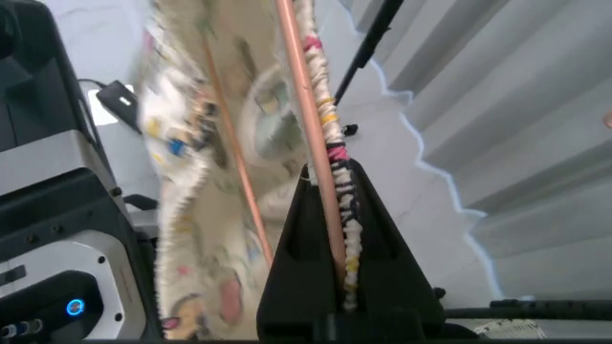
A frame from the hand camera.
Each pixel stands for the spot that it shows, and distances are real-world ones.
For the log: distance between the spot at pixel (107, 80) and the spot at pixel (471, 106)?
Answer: A straight line from the spot at pixel (107, 80) to the spot at pixel (471, 106) would be 1.327 m long.
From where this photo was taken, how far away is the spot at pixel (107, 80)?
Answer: The scene depth at the spot at pixel (107, 80) is 1.097 m.
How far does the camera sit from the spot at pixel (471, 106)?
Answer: The camera is separated from the spot at pixel (471, 106) by 1.125 m.
